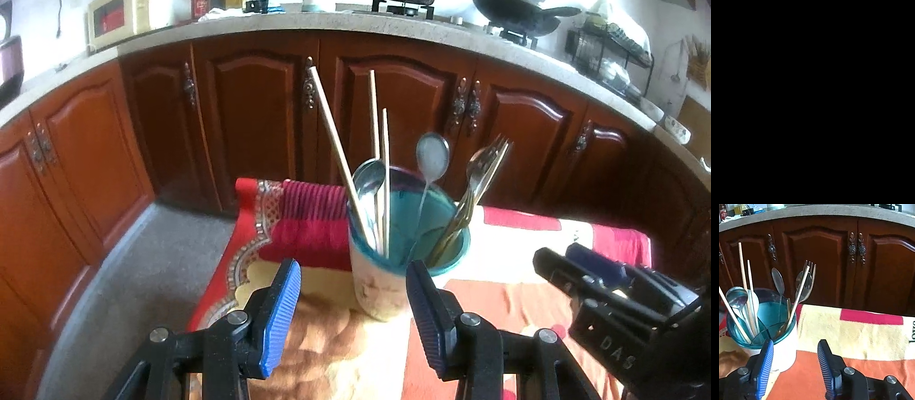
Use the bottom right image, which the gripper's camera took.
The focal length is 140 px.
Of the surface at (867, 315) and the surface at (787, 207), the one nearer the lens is the surface at (867, 315).
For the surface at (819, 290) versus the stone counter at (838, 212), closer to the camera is the stone counter at (838, 212).
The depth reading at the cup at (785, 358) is 0.240m.
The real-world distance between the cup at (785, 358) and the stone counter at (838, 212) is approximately 0.564m.
